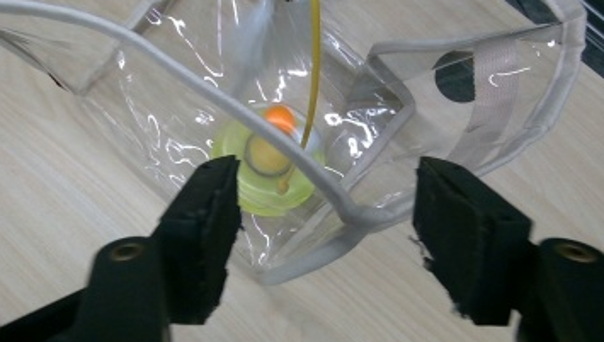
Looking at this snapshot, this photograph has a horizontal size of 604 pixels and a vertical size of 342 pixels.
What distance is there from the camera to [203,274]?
0.237 ft

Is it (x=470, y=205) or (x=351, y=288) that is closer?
(x=470, y=205)

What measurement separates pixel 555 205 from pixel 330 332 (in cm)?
22.6

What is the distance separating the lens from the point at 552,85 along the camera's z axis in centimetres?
19.6

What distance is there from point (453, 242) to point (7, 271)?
38.1 cm

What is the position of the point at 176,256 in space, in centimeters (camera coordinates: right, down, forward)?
(-2.4, 1.6, 7.1)

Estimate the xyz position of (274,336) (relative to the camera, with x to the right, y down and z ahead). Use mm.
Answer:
(-23, 139, 315)

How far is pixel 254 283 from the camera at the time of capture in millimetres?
318

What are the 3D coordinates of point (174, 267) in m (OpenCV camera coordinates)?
(-0.025, 0.019, 0.072)

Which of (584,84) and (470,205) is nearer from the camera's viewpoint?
(470,205)

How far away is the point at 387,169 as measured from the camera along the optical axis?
32.8cm

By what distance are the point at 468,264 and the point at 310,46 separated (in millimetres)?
293

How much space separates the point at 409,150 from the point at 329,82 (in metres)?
0.094

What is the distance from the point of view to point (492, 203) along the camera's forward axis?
0.076 metres

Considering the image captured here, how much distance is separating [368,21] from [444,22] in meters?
0.072

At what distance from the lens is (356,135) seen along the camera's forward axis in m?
0.330

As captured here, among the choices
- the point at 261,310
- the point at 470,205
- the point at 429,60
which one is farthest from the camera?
the point at 429,60

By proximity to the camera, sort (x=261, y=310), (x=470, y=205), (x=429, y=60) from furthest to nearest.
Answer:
1. (x=429, y=60)
2. (x=261, y=310)
3. (x=470, y=205)

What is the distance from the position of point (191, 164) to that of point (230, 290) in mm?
115

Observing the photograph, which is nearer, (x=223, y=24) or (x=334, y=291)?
(x=334, y=291)

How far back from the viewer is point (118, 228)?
1.057 ft

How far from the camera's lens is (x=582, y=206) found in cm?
32.8

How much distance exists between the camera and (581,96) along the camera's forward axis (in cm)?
33.7
